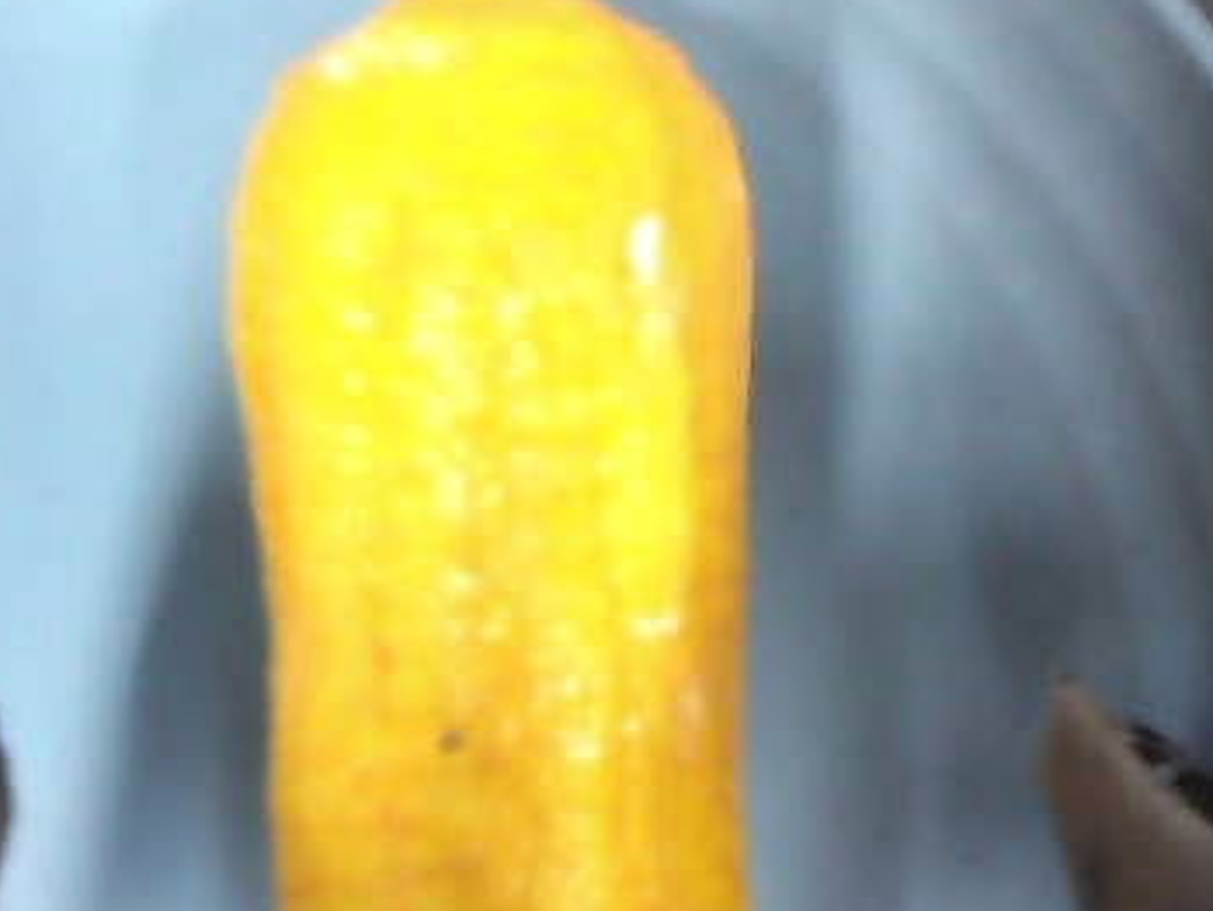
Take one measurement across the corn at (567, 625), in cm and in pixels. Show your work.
Physical size ≈ 3.5 cm
Opposite edges: (272, 632), (741, 621)
Apparent size = √((741 - 272)² + (632 - 621)²) = 469 px
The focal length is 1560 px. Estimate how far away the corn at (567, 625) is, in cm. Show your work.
Distance from the camera = focal length × physical size / apparent size = 1560 × 3.5 / 469 = 11.6 cm
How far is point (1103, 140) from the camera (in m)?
0.131
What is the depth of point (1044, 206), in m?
0.136
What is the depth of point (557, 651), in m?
0.110
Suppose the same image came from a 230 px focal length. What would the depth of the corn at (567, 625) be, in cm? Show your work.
Distance from the camera = focal length × physical size / apparent size = 230 × 3.5 / 469 = 1.7 cm
